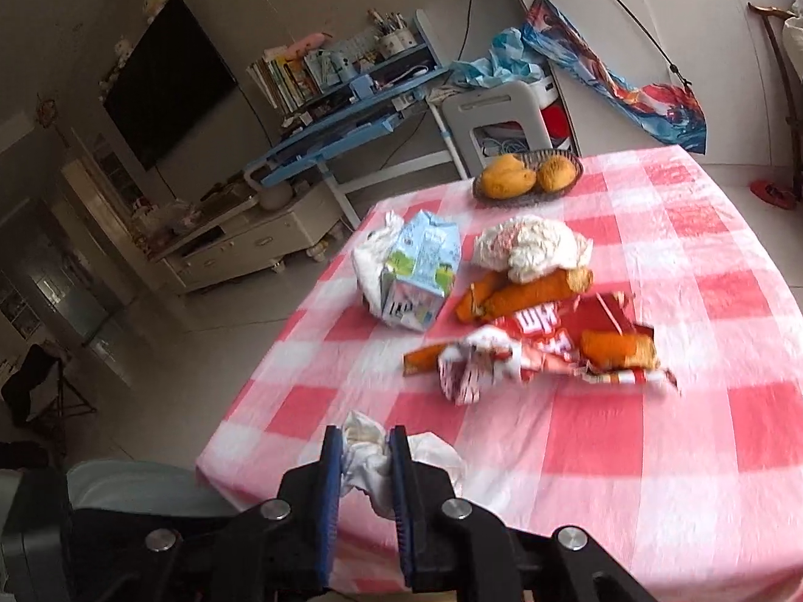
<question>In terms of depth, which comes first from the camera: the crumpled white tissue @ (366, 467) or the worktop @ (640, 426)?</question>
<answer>crumpled white tissue</answer>
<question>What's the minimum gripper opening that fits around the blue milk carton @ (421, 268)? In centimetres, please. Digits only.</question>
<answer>5.8</answer>
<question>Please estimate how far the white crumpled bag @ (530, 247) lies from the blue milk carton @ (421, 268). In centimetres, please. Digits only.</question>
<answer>9.7</answer>
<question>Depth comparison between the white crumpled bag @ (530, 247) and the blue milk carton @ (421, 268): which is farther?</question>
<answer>blue milk carton</answer>
